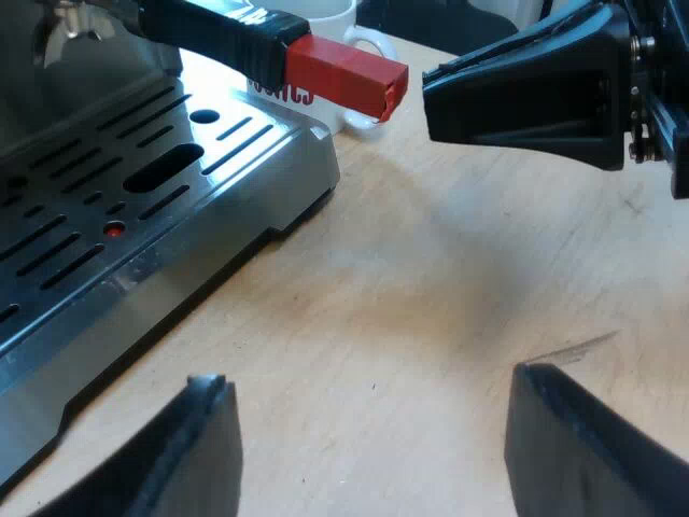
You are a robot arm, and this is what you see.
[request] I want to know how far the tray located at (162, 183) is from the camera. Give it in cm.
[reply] I'd estimate 35.4 cm.
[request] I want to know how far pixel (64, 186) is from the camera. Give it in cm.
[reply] I'd estimate 34.6 cm.
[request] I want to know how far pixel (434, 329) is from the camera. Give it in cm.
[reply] I'd estimate 36.9 cm.
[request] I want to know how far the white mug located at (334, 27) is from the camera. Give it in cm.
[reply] I'd estimate 44.8 cm.
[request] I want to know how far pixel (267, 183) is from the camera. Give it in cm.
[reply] I'd estimate 37.6 cm.
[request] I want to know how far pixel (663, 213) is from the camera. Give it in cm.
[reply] I'd estimate 46.7 cm.
